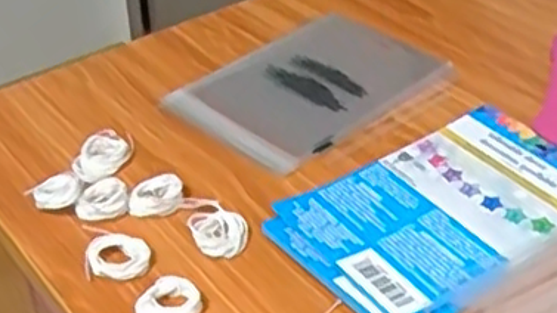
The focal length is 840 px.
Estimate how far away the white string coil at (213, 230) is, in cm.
47.8
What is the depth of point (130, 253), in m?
0.458
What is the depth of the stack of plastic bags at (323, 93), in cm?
61.9
